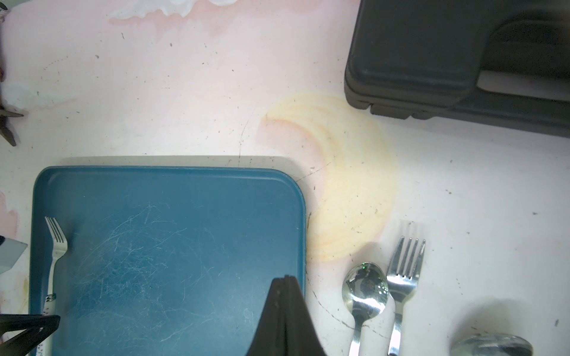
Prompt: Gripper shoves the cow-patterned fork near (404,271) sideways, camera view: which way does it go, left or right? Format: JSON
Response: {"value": "right"}

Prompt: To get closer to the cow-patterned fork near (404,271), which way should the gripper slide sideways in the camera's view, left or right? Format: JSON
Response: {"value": "right"}

